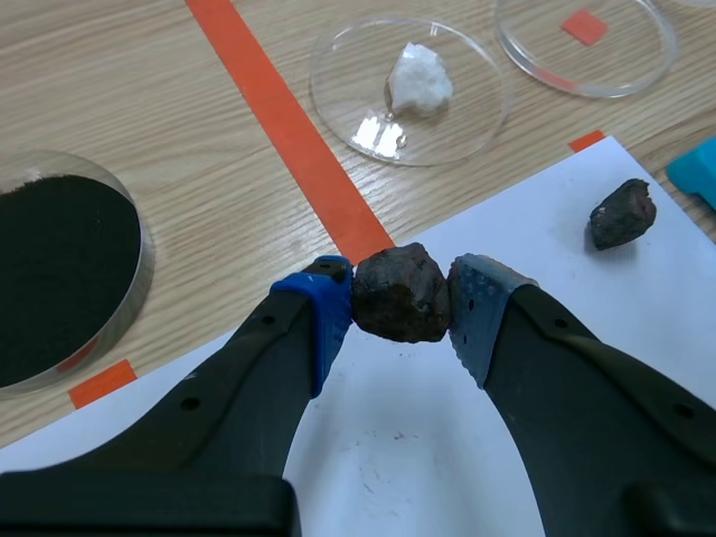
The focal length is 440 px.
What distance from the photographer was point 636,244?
0.574ft

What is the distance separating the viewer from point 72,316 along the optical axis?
0.145 m

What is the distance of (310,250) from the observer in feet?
0.540

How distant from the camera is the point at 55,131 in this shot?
0.586ft

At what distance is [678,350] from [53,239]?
0.229 metres

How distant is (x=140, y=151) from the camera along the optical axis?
0.177 m

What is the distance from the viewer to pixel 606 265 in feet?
0.559

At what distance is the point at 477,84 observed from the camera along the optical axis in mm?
205

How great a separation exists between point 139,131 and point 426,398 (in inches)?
6.15

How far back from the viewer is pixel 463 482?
136mm

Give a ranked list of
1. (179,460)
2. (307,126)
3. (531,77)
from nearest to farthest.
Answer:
1. (179,460)
2. (307,126)
3. (531,77)

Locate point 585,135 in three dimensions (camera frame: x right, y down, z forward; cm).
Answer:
(10.1, -6.3, 19.7)

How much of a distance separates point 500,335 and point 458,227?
0.233 feet

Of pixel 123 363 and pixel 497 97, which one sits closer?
pixel 123 363

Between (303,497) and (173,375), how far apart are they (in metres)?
0.057

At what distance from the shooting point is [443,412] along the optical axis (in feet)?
0.472

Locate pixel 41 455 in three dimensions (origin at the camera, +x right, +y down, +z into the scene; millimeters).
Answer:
(-96, 54, 131)

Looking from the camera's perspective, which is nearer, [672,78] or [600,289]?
[600,289]

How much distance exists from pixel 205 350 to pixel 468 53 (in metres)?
0.182

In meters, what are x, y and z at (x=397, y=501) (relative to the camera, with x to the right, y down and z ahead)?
(0.011, 0.068, 0.133)

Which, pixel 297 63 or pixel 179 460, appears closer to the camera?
pixel 179 460

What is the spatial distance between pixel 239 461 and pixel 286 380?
0.90 inches

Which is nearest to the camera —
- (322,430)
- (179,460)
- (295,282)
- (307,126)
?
(179,460)
